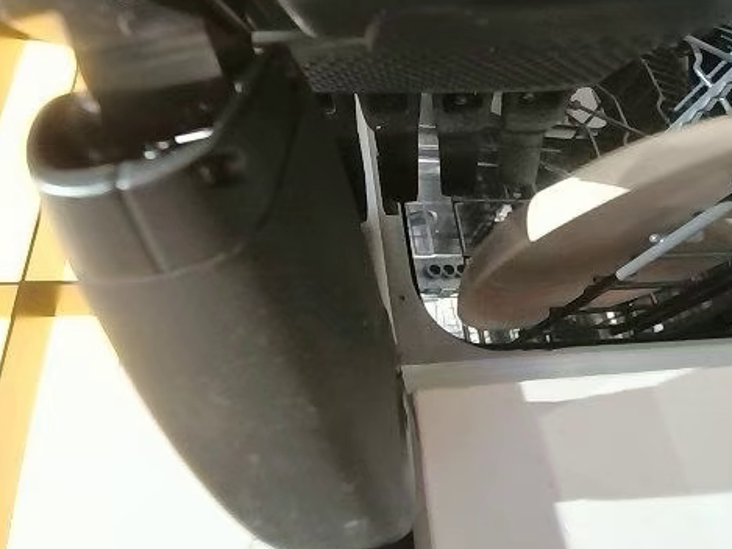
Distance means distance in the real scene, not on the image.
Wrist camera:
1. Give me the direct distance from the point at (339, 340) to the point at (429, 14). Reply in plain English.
The segment joining the point at (339, 340) and the point at (429, 14) has a length of 0.043 meters.
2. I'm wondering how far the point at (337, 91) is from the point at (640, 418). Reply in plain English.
The estimated distance from the point at (337, 91) to the point at (640, 418) is 0.128 meters.
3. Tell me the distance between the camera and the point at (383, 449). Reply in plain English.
Measured from the camera, the point at (383, 449) is 0.084 meters away.
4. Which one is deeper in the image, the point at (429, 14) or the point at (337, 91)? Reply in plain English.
Between the point at (337, 91) and the point at (429, 14), the greater distance from the camera belongs to the point at (337, 91).
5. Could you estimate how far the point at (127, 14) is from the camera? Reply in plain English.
The point at (127, 14) has a depth from the camera of 0.051 meters.
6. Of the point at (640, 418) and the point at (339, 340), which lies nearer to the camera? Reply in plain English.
Of the point at (640, 418) and the point at (339, 340), the camera is closer to the point at (339, 340).
